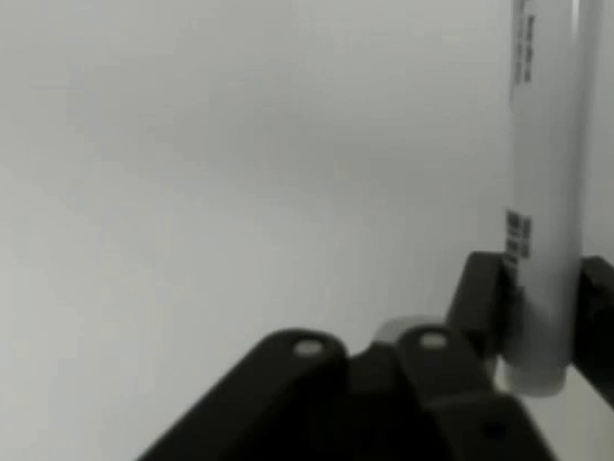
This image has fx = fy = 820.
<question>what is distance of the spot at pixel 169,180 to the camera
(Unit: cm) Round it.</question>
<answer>approx. 29 cm</answer>
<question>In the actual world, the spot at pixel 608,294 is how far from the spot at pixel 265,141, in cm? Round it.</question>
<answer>approx. 16 cm</answer>
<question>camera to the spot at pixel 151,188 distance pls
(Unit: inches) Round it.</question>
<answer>approx. 12 in</answer>
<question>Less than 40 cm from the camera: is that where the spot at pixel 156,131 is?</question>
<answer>yes</answer>
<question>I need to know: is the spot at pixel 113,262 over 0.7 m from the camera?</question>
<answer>no</answer>
